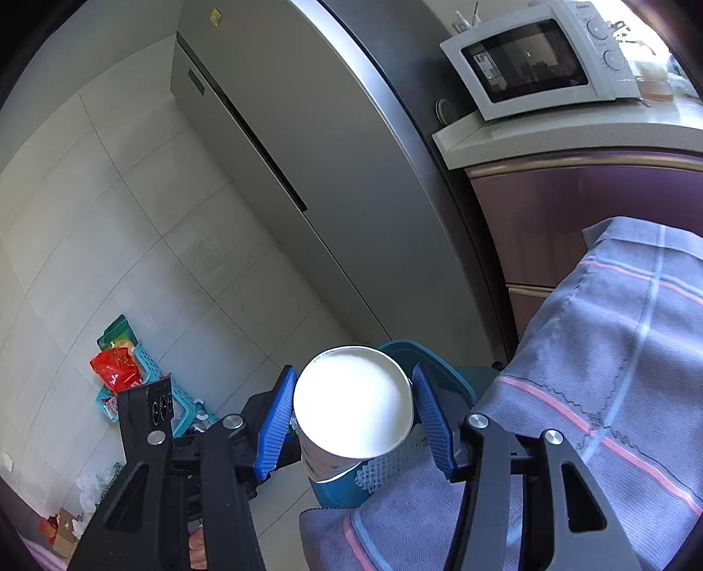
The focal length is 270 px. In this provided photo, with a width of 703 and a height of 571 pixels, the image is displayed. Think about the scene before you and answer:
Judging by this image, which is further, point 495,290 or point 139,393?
point 495,290

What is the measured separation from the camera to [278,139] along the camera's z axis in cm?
65.2

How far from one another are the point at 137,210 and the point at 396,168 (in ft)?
3.736

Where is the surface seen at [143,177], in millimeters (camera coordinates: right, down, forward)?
(-969, -584, 861)

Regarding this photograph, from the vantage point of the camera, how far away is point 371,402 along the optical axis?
10.9 centimetres

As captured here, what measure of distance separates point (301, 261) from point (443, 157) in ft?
2.815

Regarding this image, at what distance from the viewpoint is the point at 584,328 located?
0.479 feet

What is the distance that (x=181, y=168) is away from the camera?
0.955 meters

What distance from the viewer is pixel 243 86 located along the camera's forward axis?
0.538m

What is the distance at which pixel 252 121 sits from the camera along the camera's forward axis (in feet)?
2.122

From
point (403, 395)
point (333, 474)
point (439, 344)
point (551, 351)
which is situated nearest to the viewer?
point (403, 395)

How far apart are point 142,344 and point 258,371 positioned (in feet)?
2.030

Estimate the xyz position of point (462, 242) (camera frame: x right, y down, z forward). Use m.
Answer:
(0.247, -0.140, 0.570)

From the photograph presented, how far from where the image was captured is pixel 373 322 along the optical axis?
1.179m

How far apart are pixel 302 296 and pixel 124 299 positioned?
918mm

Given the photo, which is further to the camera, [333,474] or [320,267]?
[320,267]

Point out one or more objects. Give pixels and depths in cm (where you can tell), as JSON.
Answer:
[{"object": "grey plaid cloth", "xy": [615, 352]}, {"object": "bin", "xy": [440, 365], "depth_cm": 28.7}, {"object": "teal basket", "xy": [185, 395], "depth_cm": 99.3}]

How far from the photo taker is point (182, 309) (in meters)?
1.067
